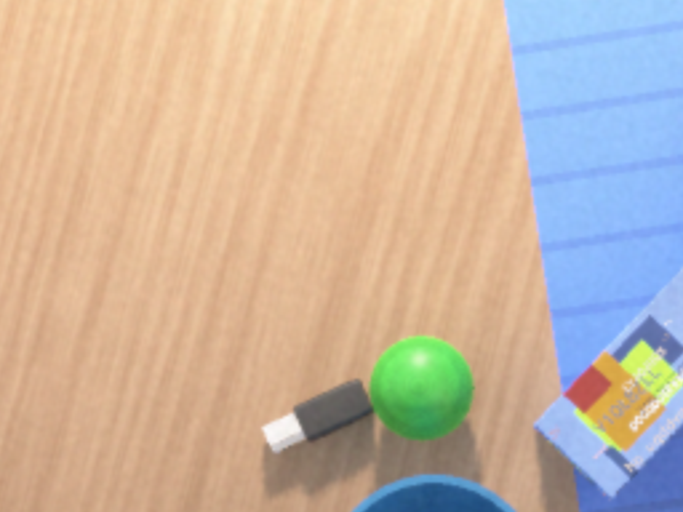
Prompt: How far does the plug at column 321, row 417 lie from the point of view of this shot, in cm?
Response: Roughly 84.2 cm.

Prompt: Please tell me the depth of the spot at pixel column 425, row 326 as seen from the camera. I need it in cm.
Response: Roughly 85.5 cm from the viewpoint.

Prompt: Compute the depth of the spot at pixel column 412, row 52 in camera coordinates. I need it in cm.
Response: I'd say 87.1 cm.

